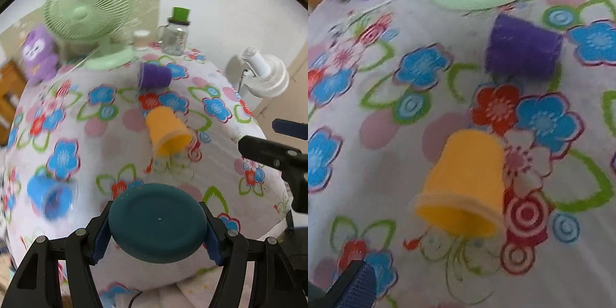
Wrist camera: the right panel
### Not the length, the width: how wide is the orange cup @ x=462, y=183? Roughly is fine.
6 centimetres

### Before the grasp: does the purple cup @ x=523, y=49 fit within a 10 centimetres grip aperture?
yes

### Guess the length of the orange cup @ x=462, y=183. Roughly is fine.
9 centimetres

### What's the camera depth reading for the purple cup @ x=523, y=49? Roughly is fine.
31 centimetres

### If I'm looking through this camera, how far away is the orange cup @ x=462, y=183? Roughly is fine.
23 centimetres

